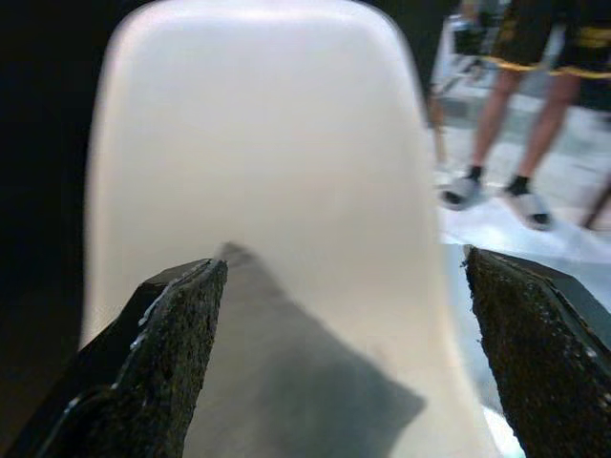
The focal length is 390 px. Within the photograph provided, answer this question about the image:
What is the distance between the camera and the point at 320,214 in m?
0.430

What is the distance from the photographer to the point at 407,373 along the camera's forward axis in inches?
18.10

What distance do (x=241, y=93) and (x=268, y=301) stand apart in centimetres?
20.6

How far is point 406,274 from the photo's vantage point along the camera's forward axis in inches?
17.72

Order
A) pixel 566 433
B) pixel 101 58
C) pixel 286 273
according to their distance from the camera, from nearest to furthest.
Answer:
pixel 566 433 → pixel 101 58 → pixel 286 273

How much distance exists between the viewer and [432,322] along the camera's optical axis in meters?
0.457

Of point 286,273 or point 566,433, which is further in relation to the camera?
point 286,273

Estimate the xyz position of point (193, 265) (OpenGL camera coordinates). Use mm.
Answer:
(-27, -9, -93)

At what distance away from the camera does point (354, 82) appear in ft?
1.220

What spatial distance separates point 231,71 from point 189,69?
1.46 inches

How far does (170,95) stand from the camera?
1.151 ft

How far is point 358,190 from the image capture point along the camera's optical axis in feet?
1.364

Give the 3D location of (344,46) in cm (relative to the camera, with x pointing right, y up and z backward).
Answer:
(3.5, 17.0, -36.1)

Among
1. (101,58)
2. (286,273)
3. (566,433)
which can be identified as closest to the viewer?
(566,433)

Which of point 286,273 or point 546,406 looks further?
point 286,273

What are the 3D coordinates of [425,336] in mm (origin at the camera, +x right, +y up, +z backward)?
(141, -129, -460)

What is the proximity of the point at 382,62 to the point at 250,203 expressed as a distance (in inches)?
7.57

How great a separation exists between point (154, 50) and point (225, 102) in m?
0.073

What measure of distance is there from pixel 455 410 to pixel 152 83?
454 millimetres

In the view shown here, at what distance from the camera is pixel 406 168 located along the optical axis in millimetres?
400

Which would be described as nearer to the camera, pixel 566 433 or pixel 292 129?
pixel 566 433

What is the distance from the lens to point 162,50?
0.336 m

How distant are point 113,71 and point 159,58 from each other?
4.0 centimetres
